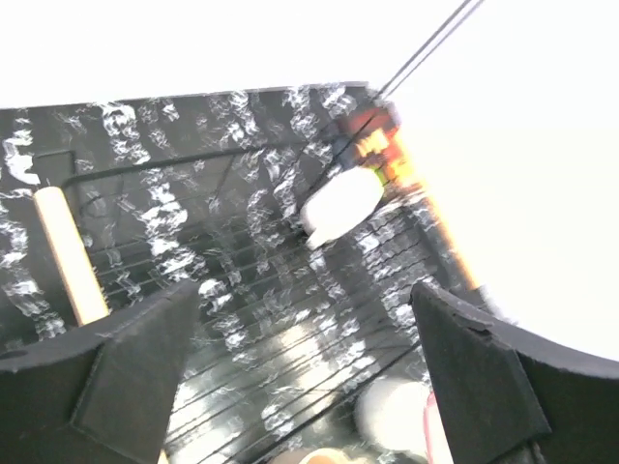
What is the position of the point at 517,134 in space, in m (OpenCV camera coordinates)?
(0.424, -0.206, 0.766)

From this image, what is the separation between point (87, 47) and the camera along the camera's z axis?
0.457 metres

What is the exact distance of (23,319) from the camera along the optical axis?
414 mm

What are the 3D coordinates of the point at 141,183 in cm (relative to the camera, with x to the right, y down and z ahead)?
(-24.4, -7.6, 54.1)

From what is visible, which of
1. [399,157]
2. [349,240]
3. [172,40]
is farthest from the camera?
[399,157]

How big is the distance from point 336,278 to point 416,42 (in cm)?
55.7

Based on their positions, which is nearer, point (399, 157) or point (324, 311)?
point (324, 311)

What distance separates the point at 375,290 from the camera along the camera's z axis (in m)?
0.694

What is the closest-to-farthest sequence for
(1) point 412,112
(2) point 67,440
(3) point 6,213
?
(2) point 67,440
(3) point 6,213
(1) point 412,112

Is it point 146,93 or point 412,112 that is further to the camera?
point 412,112

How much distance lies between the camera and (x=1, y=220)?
1.433ft

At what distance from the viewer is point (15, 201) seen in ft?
1.481

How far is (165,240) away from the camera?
529mm

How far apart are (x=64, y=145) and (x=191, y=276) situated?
24.7 cm

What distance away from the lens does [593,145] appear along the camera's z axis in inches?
26.71

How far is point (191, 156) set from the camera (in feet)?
1.971

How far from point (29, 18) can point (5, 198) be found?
0.670 feet

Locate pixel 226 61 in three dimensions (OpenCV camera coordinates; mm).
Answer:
(-135, -279, 600)

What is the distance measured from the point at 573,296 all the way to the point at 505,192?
25.5 centimetres

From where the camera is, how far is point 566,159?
0.715 m

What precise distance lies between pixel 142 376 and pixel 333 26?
0.673 meters

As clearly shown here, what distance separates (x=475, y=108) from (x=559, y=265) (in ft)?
1.234

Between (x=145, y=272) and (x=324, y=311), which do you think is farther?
(x=324, y=311)
